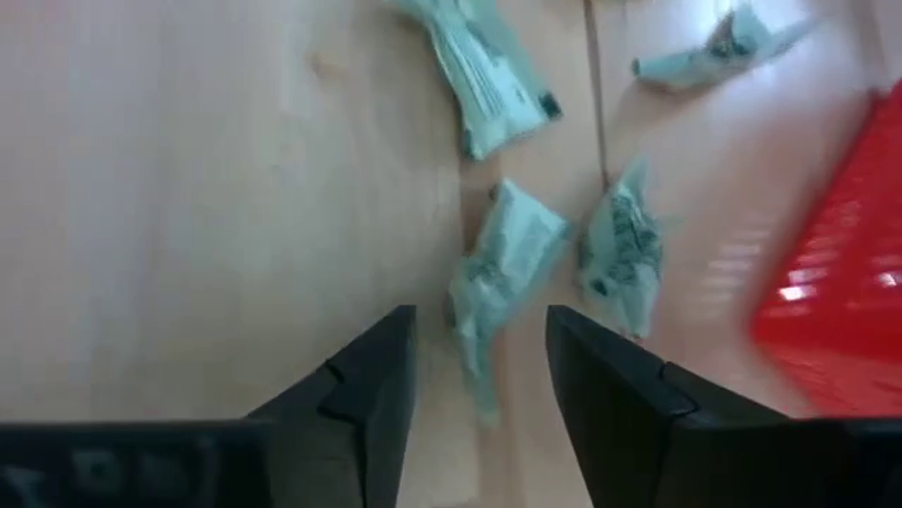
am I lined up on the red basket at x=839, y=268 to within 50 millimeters nope
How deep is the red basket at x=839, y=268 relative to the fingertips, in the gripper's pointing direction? 1.8 centimeters
